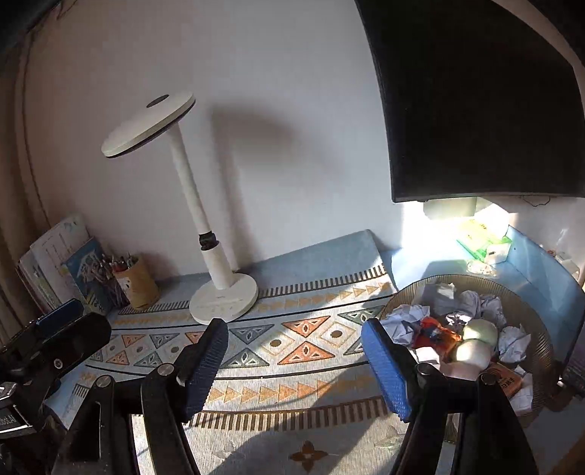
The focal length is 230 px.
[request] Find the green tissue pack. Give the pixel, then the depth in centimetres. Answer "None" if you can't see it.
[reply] column 479, row 242, 39.9 centimeters
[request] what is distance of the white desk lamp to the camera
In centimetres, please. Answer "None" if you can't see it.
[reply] Around 46.3 centimeters.
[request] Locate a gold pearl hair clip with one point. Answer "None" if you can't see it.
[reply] None
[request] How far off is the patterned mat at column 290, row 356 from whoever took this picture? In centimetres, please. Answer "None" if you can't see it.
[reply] Around 31.8 centimeters.
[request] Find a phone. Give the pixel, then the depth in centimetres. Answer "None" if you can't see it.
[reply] None
